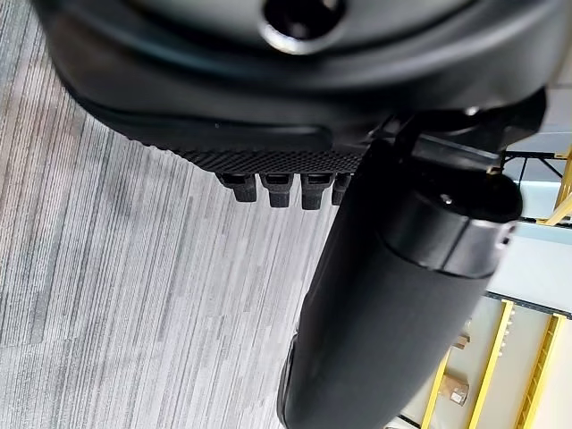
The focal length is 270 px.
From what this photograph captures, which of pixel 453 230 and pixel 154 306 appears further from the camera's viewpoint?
pixel 154 306

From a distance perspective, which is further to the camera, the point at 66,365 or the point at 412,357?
the point at 66,365

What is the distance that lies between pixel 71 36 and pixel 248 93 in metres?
0.03

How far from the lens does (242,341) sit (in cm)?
106.5

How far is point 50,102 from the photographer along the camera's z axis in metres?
0.46

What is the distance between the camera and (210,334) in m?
0.91

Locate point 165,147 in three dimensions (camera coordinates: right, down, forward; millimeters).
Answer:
(-35, -21, 72)

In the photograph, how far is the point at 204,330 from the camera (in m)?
0.88

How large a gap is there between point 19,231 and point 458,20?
66.0 centimetres

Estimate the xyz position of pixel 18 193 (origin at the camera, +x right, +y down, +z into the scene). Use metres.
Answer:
(-0.471, -0.056, 0.452)

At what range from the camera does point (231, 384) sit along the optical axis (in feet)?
3.52

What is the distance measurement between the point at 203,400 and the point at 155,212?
0.72m

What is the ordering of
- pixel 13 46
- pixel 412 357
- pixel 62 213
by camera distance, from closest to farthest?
pixel 412 357
pixel 13 46
pixel 62 213

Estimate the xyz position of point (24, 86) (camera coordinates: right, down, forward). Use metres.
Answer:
(-0.438, -0.225, 0.424)

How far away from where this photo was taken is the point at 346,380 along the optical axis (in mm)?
72

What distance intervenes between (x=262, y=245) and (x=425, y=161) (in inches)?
38.68

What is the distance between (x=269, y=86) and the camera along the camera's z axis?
5.0 cm

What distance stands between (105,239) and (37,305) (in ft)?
0.54

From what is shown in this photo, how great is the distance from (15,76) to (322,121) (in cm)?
61.1

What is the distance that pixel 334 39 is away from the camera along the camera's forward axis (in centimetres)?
4.3

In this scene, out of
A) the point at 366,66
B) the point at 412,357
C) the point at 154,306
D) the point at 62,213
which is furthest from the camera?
the point at 154,306

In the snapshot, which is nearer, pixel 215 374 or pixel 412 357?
pixel 412 357

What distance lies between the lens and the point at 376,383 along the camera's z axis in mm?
70
